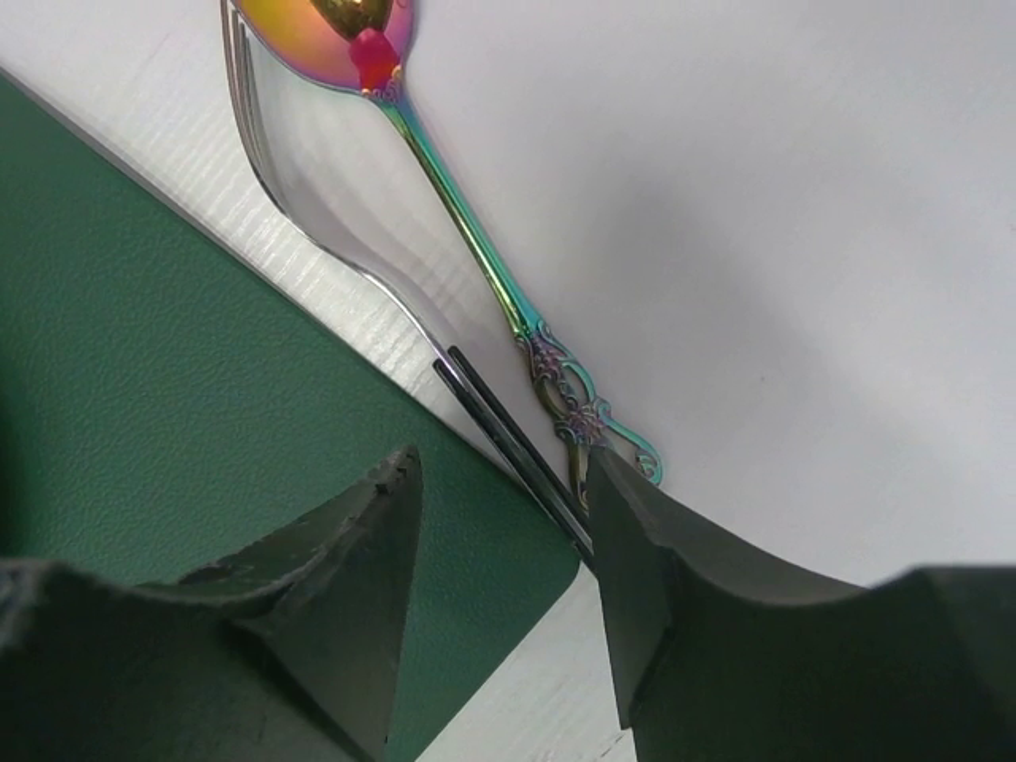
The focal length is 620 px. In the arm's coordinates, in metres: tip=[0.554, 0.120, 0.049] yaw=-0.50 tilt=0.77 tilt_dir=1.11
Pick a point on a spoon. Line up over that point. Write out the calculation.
Spoon: pixel (346, 46)
Going straight down, the gripper lands at: (508, 440)
Error right in the image ≈ -0.042 m
Error up in the image ≈ 0.101 m
Image right, in the arm's axes = (cos(yaw), sin(yaw)) = (cos(-0.50), sin(-0.50)) = (0.878, -0.479)
Image up, in the arm's axes = (-sin(yaw), cos(yaw)) = (0.479, 0.878)
Move = error right · image right + error up · image up = -0.042 · (0.878, -0.479) + 0.101 · (0.479, 0.878) = (0.012, 0.109) m
Target = tip + move = (0.554, 0.120) + (0.012, 0.109) = (0.566, 0.229) m
Distance to move = √(0.012² + 0.109²) = 0.110 m
Lined up already (within 0.02 m)? 0.110 ≥ 0.02, so no
